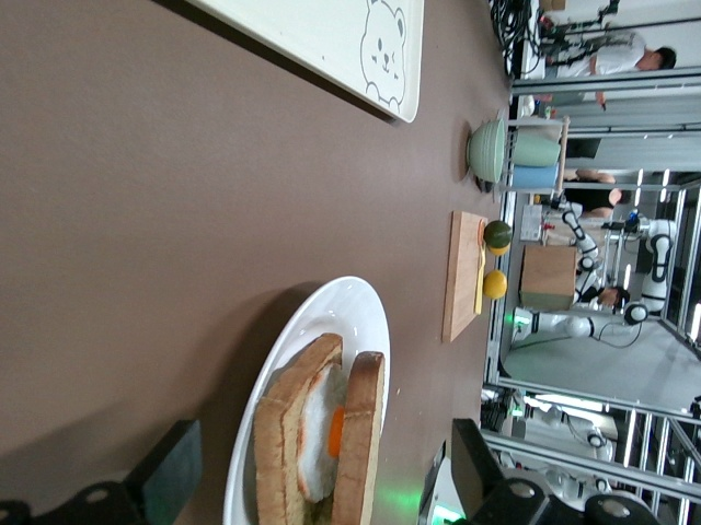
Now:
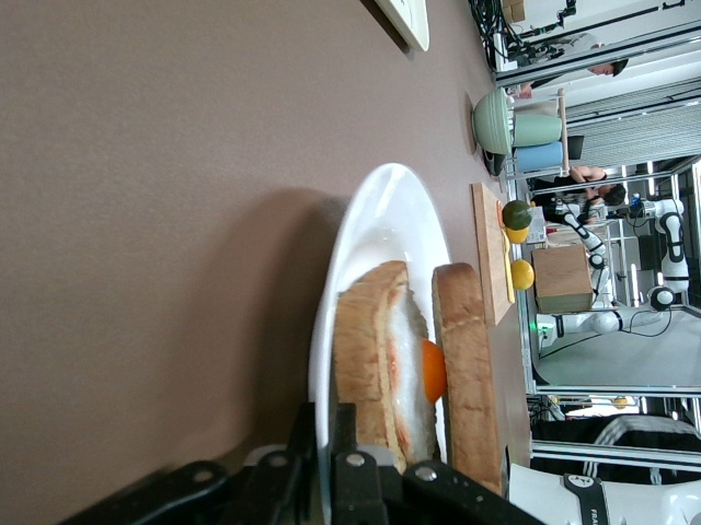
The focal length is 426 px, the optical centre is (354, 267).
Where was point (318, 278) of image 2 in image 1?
[261, 364]
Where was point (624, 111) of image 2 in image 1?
[636, 130]
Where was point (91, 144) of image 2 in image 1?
[101, 342]
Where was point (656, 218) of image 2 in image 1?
[648, 237]
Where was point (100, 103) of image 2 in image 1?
[109, 313]
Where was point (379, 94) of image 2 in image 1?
[351, 180]
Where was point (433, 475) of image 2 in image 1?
on the gripper
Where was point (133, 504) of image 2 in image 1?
on the gripper
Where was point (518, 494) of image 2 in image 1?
[442, 486]
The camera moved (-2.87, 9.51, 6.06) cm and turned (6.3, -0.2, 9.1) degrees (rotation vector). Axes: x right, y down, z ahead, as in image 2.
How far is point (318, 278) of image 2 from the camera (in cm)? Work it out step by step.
Match in image 1: (261, 364)
Lens distortion: small
Without the rotation = (261, 364) rotated by (-6.3, 0.2, -9.1) degrees = (280, 429)
Shift in y = 429 - 278 = 151 px
Pixels from centre = 429 - 267 = 162 px
Depth = (focal length * move down - pixels from centre * move ahead) / shift = (426 * 9.51 - 162 * 6.06) / 151 = (4051.26 - 981.72) / 151 = 3069.54 / 151 = 20.3 cm
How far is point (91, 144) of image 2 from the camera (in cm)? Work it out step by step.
Match in image 1: (101, 342)
Lens distortion: small
Without the rotation = (101, 342) rotated by (-6.3, 0.2, -9.1) degrees = (114, 432)
Shift in y = 432 - 144 = 288 px
Pixels from centre = 432 - 267 = 165 px
Depth = (focal length * move down - pixels from centre * move ahead) / shift = (426 * 9.51 - 165 * 6.06) / 288 = (4051.26 - 999.9) / 288 = 3051.36 / 288 = 10.6 cm
